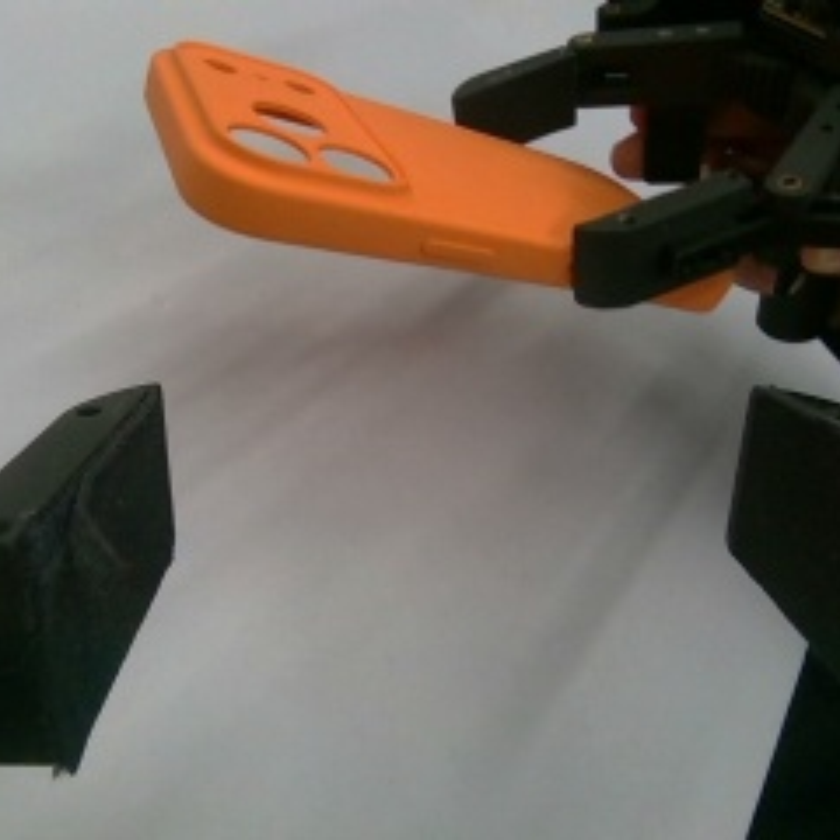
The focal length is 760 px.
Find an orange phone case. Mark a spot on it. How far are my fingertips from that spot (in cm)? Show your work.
Where the fingertips would meet: pixel (442, 433), depth ≈ 11.2 cm
Orange phone case: pixel (316, 166), depth ≈ 15.0 cm
Forward = object depth − fingertip depth = 15.0 − 11.2 = 3.8 cm
Right of the fingertips ≈ -2.1 cm
Down from the fingertips ≈ -5.2 cm
Straight-line distance = √(forward² + right² + down²) = √(3.8² + (-2.1)² + (-5.2)²) = 6.8 cm
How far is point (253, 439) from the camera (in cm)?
23.2
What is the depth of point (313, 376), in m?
0.252
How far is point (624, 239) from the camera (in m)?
0.166
